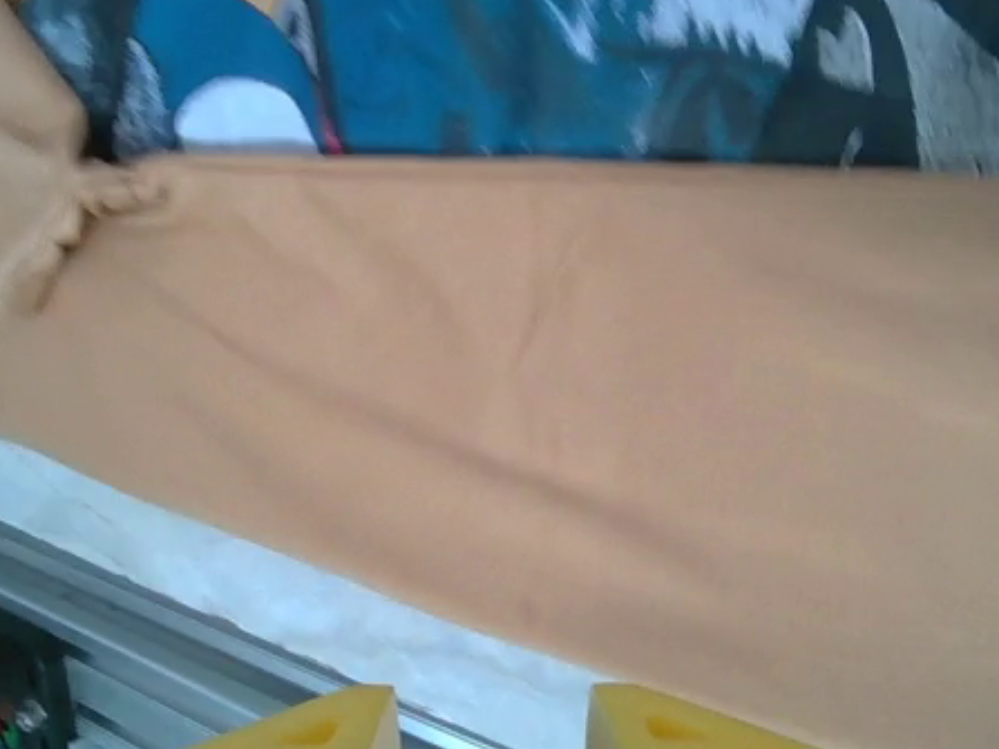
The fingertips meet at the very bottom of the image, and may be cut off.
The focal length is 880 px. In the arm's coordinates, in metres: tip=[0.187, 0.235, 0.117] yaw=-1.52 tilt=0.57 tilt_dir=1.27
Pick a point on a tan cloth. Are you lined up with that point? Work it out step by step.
Tan cloth: at (816, 452)
Spot straight below the gripper: (755, 447)
Offset right in the picture ≈ 0.012 m
Offset up in the picture ≈ 0.001 m
Picture right, in the arm's axes = (cos(yaw), sin(yaw)) = (cos(-1.52), sin(-1.52)) = (0.051, -0.999)
Picture up, in the arm's axes = (-sin(yaw), cos(yaw)) = (0.999, 0.051)
Move = offset right × picture right + offset up × picture up = 0.012 × (0.051, -0.999) + 0.001 × (0.999, 0.051) = (0.002, -0.012) m
Goal = tip + move = (0.187, 0.235) + (0.002, -0.012) = (0.189, 0.223) m
Length of the move = √(0.002² + (-0.012)²) = 0.012 m
Lined up (within 0.02 m)? 0.012 < 0.02, so yes
